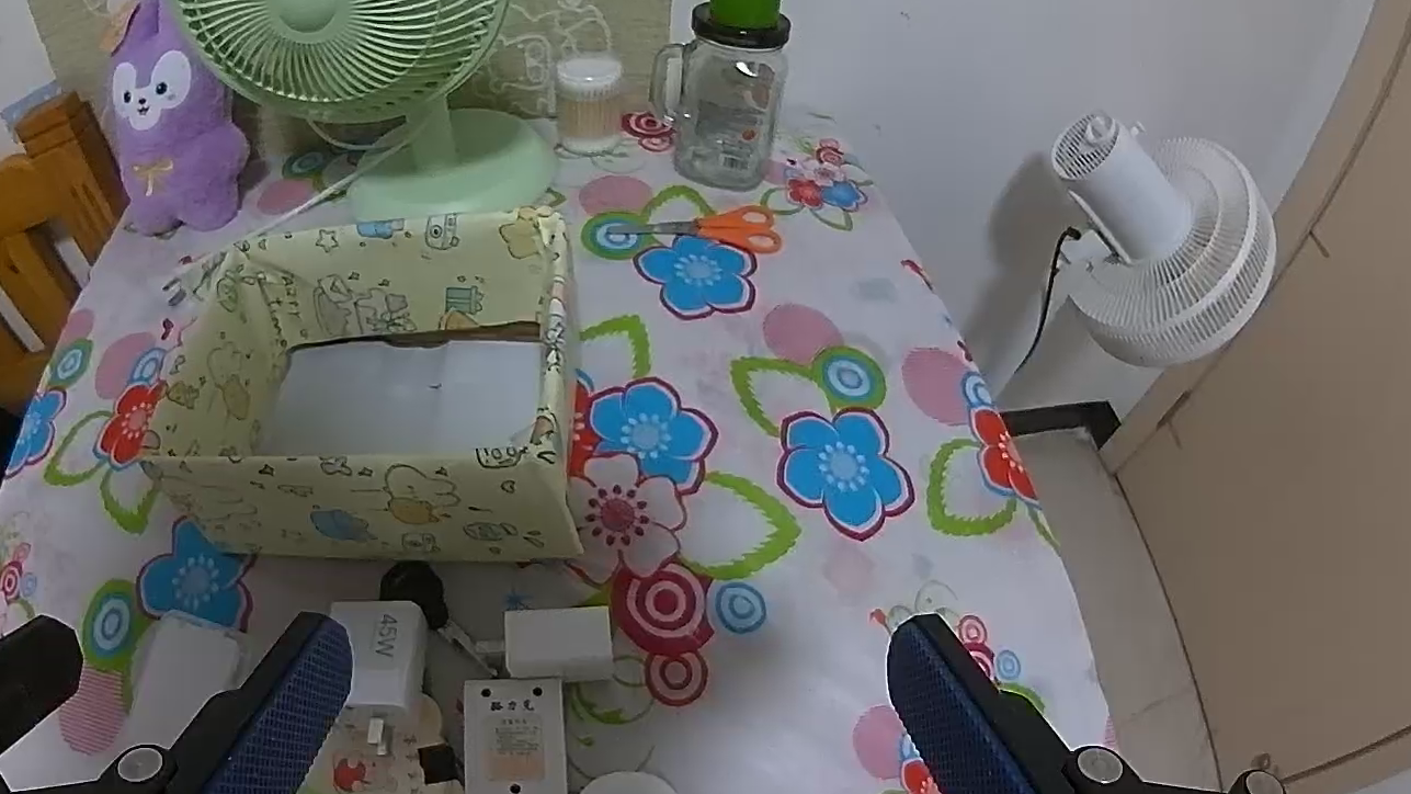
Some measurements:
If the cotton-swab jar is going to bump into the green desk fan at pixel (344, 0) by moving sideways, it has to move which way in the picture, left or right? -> Left.
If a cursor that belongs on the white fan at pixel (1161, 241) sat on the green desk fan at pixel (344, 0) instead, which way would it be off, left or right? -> Left.
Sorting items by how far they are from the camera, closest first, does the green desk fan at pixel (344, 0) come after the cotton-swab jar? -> No.
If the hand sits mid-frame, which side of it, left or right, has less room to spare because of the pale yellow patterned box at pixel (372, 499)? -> Left.
